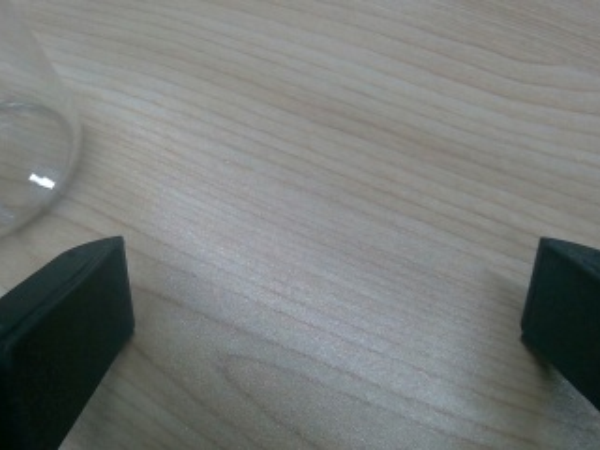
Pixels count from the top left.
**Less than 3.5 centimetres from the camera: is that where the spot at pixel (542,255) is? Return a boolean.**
false

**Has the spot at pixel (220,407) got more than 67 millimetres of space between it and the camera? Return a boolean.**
true

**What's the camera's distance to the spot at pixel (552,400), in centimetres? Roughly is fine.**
The spot at pixel (552,400) sits about 9 centimetres away.

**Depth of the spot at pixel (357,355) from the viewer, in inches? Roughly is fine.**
About 4 inches from the camera.

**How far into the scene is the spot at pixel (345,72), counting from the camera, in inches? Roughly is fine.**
Close to 5 inches.

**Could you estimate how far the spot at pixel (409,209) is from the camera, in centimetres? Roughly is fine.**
It's 11 centimetres away.

